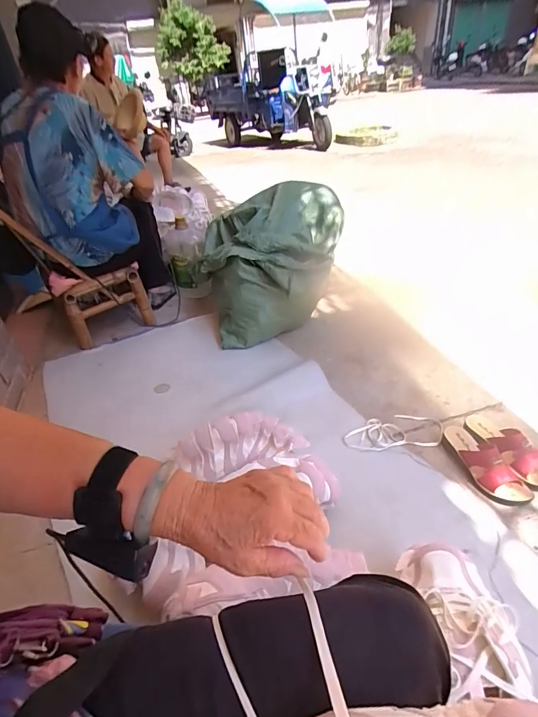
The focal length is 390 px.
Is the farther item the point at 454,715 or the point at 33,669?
the point at 33,669

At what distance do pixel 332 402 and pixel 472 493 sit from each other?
398 mm

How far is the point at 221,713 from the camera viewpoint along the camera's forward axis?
278 mm

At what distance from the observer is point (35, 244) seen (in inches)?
48.19

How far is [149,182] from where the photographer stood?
1290 millimetres

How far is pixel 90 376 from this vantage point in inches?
51.91

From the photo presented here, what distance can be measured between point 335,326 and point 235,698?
4.043 ft

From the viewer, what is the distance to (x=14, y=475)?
0.284 m

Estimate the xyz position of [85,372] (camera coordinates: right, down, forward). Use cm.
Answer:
(-62.0, 4.7, 132.3)

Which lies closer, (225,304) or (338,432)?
(338,432)

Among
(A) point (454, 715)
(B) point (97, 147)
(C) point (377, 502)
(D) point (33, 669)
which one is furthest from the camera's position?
(B) point (97, 147)

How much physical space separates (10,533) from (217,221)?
1.190 meters

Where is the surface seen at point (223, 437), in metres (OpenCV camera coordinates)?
(-0.098, 0.169, 0.834)

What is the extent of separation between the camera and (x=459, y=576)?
52.6 cm

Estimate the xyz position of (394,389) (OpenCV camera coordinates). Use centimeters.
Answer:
(37.3, 9.4, 116.2)

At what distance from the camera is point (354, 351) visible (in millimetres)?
1324

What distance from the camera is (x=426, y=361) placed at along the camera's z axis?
1.264 meters

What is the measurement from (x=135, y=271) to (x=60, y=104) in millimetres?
509

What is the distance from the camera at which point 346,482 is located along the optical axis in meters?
0.920

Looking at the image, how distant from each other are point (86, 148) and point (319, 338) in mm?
923

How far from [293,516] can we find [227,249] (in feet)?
3.656

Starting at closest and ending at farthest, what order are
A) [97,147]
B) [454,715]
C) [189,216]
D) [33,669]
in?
[454,715] → [33,669] → [97,147] → [189,216]
